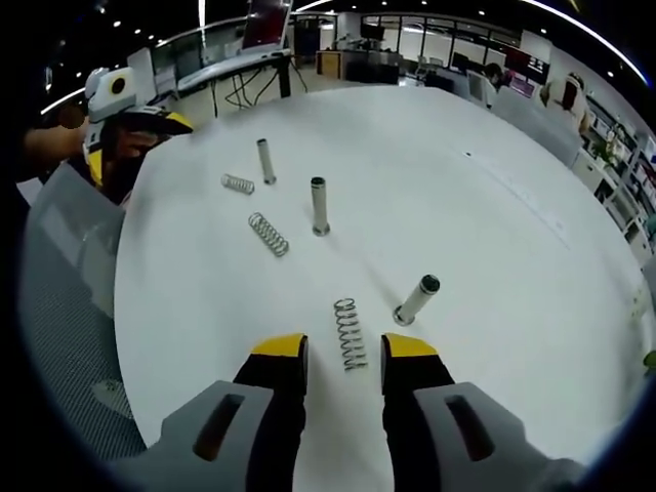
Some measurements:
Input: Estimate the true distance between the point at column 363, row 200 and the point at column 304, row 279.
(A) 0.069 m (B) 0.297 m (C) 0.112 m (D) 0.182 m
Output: (C)
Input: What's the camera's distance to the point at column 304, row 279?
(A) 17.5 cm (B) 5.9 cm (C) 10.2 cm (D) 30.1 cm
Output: (A)
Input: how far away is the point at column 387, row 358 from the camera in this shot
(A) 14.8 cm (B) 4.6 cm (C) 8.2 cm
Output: (C)
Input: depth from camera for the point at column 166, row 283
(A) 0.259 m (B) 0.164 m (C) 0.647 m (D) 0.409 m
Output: (B)
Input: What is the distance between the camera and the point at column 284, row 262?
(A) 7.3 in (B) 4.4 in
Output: (A)
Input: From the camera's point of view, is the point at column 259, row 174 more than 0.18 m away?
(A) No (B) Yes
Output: (B)
